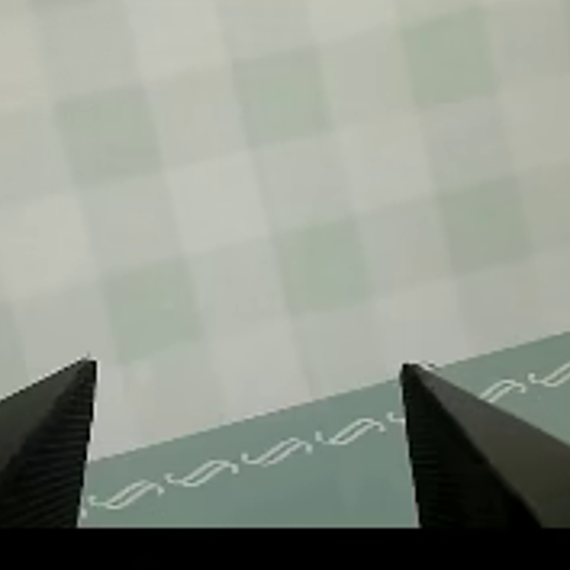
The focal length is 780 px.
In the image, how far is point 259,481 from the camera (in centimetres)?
34.7

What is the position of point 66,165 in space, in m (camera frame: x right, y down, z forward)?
(-0.094, -0.051, 0.327)

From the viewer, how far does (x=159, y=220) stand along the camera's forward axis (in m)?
0.33

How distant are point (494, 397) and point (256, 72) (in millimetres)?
184

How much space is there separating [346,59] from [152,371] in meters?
0.16

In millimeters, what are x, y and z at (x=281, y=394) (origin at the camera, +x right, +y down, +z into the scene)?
(-1, 49, 347)

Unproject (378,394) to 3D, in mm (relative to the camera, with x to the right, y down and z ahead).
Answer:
(42, 50, 353)

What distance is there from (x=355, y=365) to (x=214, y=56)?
151 millimetres

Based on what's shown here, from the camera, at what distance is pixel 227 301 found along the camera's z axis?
341mm

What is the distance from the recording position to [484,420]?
96 mm

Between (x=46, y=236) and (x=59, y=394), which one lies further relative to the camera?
(x=46, y=236)

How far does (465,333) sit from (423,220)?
0.06m

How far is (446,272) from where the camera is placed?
13.99 inches

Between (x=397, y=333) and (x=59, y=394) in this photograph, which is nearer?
(x=59, y=394)

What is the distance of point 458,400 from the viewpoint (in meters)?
0.10

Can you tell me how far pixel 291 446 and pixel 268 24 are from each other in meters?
0.19

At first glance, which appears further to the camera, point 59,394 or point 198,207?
point 198,207

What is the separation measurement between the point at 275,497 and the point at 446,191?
0.519 feet

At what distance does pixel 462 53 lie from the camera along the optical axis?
0.35m

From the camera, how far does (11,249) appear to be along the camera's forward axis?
325 millimetres

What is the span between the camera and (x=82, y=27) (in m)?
0.32
